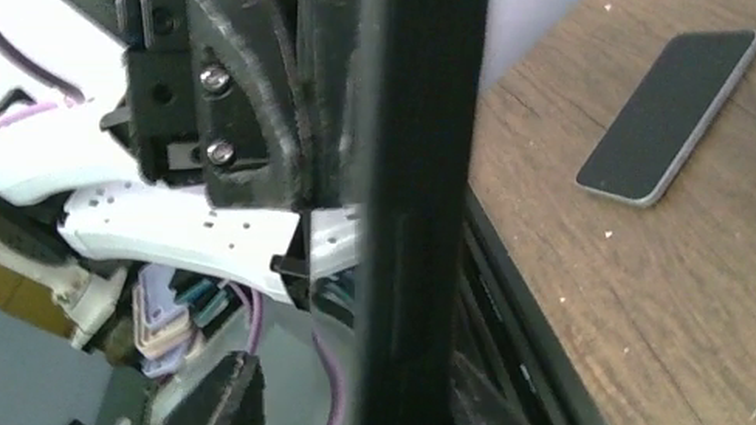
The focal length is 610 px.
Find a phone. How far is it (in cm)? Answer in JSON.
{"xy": [682, 92], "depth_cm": 42.4}
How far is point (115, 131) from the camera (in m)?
0.34
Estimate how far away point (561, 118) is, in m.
0.53
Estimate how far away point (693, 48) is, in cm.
44.0
